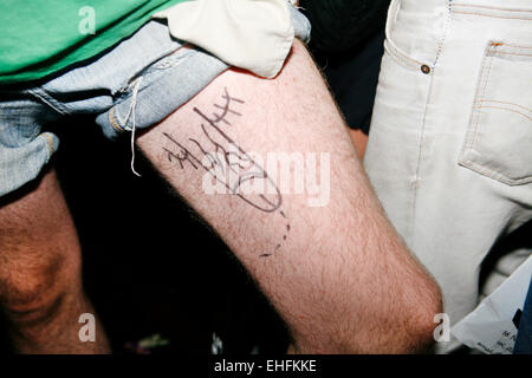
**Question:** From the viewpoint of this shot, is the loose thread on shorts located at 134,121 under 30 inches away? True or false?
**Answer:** True

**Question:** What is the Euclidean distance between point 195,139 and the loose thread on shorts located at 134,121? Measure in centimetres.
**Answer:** 6.4 centimetres

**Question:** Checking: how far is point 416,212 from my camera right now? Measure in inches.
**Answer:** 21.6 inches

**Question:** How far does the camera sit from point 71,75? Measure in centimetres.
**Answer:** 38.1 centimetres

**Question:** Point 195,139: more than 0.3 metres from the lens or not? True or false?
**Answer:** True

